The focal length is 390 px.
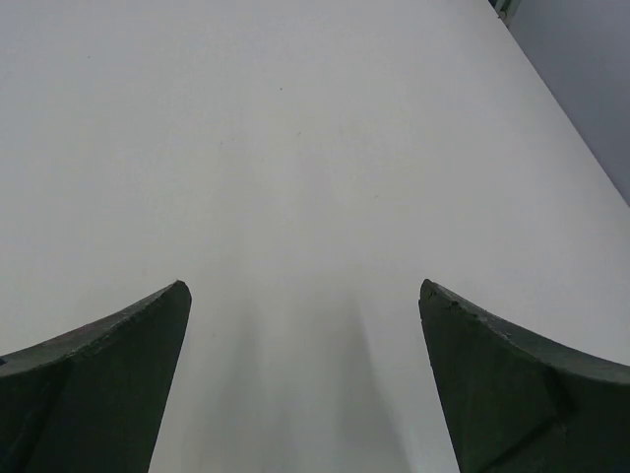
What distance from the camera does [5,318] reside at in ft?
0.69

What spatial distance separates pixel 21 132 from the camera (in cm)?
29.1

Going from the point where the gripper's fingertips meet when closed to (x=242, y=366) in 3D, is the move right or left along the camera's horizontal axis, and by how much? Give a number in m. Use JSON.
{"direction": "left", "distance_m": 0.035}

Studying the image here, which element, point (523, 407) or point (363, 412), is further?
point (363, 412)

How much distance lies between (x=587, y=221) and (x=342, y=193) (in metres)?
0.17

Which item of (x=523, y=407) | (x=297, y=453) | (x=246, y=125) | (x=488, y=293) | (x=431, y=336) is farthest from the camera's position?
(x=246, y=125)

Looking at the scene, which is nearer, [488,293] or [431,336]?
[431,336]

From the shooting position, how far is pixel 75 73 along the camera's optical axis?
332 millimetres

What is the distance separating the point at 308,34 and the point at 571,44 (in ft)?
0.85

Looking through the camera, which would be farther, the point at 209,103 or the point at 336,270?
the point at 209,103

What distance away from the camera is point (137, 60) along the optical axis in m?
0.34

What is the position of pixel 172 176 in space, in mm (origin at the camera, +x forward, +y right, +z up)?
(272, -101, 44)

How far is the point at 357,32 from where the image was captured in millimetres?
385

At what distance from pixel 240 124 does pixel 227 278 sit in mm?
135

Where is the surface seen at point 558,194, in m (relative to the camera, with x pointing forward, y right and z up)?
(0.278, 0.177, 0.033)

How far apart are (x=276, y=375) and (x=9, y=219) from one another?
0.20m

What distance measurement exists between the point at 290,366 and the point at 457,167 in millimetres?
190

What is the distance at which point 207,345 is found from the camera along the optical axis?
0.685ft

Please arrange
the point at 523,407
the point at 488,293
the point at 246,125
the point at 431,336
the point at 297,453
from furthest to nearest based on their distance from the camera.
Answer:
1. the point at 246,125
2. the point at 488,293
3. the point at 297,453
4. the point at 431,336
5. the point at 523,407

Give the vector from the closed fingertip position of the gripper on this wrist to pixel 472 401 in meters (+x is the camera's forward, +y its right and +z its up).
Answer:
(-0.047, 0.046, -0.023)

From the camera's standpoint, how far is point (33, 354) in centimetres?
8.0

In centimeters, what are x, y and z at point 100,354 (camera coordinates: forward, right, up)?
(8.5, -4.7, -2.5)

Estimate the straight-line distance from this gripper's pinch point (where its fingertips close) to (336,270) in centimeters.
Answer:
8.9

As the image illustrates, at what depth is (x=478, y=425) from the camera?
0.10m

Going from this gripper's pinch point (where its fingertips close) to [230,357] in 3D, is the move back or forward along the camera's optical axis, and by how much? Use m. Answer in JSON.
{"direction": "forward", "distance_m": 0.057}

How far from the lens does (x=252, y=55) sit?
13.99 inches

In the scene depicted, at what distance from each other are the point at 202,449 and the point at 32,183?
215mm
